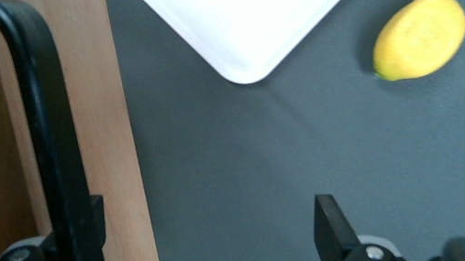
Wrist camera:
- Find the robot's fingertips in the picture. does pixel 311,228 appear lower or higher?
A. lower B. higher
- A
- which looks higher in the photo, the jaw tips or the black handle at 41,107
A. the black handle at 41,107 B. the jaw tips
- A
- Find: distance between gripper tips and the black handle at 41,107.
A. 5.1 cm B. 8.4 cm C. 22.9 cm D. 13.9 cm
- B
